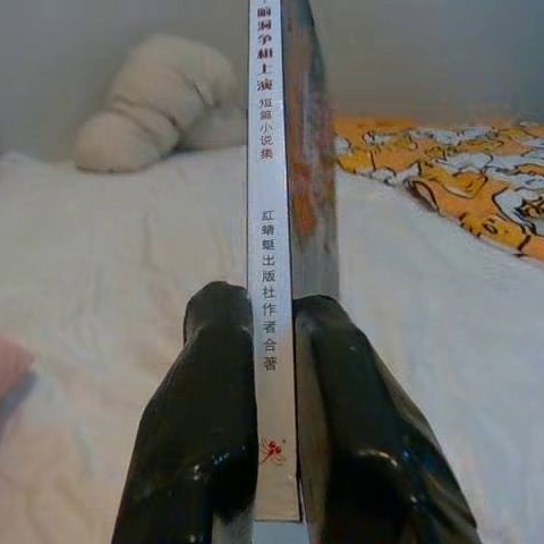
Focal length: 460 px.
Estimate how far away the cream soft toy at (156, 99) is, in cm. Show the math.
Actual span ≈ 33.5 cm
Edges: (94, 115), (235, 81)
Span in the image = sqrt((235 - 94)^2 + (115 - 81)^2) = 145 px
Depth = focal length * actual span / span in the image = 460 * 33.5 / 145 = 106.3 cm
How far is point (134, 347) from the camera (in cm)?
43.3
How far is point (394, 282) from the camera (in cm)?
53.0
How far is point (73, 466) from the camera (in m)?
0.315
